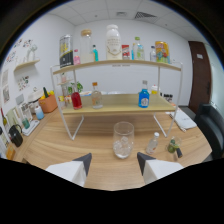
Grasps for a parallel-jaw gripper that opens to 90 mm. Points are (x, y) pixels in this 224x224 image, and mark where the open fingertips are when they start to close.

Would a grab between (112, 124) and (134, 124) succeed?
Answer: No

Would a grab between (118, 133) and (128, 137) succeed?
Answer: No

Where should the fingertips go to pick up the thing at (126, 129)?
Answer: [[110, 134], [136, 135]]

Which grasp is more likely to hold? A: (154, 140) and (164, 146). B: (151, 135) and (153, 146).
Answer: B

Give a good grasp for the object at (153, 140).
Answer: [[148, 139], [159, 142]]

